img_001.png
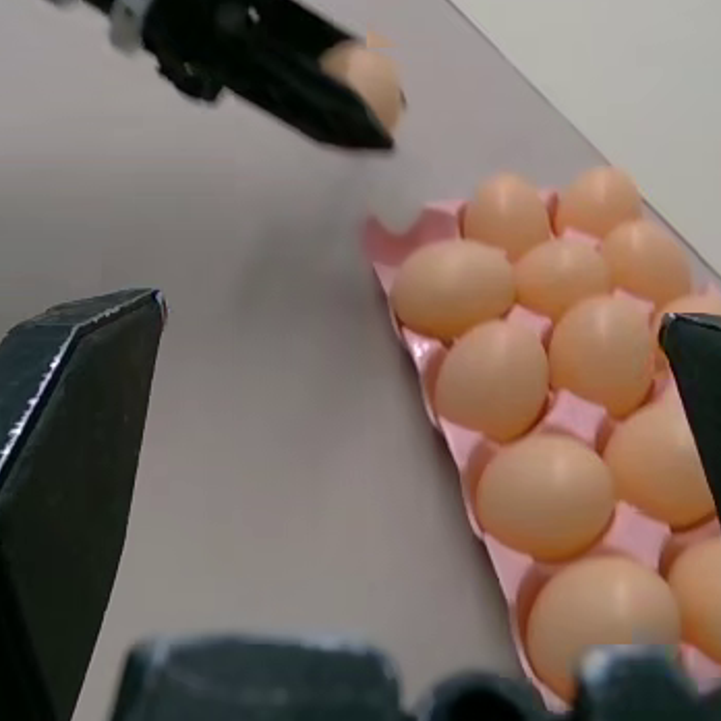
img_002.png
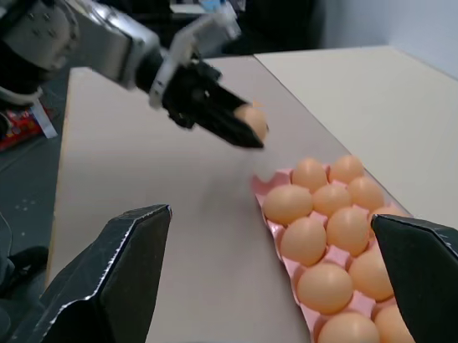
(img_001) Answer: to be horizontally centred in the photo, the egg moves left.
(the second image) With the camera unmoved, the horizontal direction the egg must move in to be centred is left.
